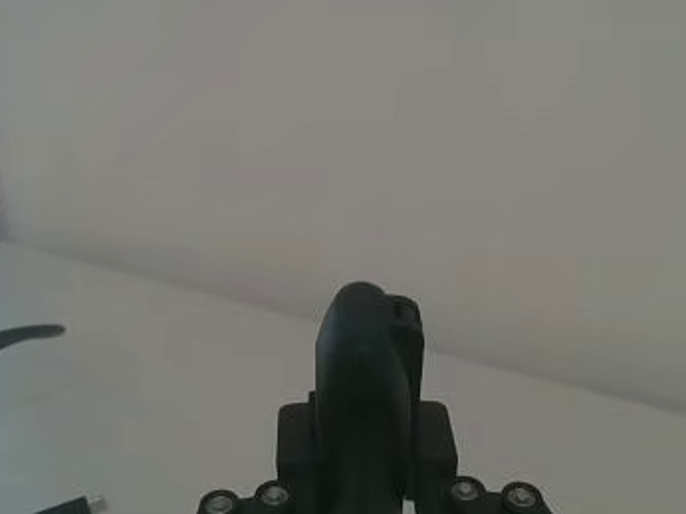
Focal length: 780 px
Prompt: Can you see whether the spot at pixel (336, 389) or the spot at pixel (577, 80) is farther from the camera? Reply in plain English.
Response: Between the spot at pixel (336, 389) and the spot at pixel (577, 80), the one lying at greater depth is the spot at pixel (577, 80).

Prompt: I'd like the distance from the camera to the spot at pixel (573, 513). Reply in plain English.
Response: The spot at pixel (573, 513) lies at roughly 12.0 inches from the camera.

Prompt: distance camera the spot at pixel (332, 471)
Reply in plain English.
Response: The range from the camera to the spot at pixel (332, 471) is 6.0 inches.

